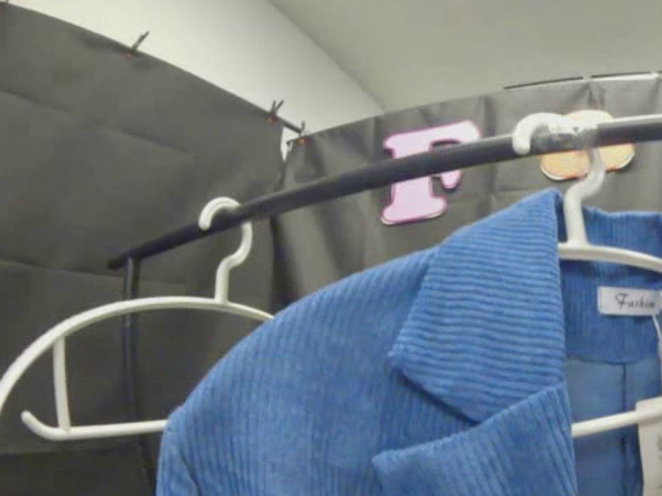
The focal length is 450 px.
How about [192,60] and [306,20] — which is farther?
[306,20]

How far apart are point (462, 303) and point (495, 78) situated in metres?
3.110

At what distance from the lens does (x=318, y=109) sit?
230.5cm

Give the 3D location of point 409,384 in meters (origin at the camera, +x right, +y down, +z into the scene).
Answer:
(0.030, 0.062, 0.168)

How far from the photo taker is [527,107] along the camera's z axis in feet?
3.515

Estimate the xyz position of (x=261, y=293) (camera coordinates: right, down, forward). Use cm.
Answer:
(-19.1, 13.2, 119.3)

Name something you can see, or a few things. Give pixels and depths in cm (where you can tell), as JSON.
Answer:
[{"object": "bare white hanger", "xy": [79, 358]}, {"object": "blue corduroy jacket", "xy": [384, 456], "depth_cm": 14.8}]

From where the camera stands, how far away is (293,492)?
0.467 feet

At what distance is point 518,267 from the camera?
0.161 meters

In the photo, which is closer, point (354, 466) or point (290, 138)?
point (354, 466)

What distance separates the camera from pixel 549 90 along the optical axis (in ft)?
3.467

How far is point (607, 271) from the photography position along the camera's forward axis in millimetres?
203

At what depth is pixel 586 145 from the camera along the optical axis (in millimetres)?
219

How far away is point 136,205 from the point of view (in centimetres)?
101.3

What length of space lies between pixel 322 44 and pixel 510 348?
2.864 m

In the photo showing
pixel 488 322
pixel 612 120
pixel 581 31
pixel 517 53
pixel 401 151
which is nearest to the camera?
pixel 488 322

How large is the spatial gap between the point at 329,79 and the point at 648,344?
2.588 metres

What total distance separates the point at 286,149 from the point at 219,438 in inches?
56.79
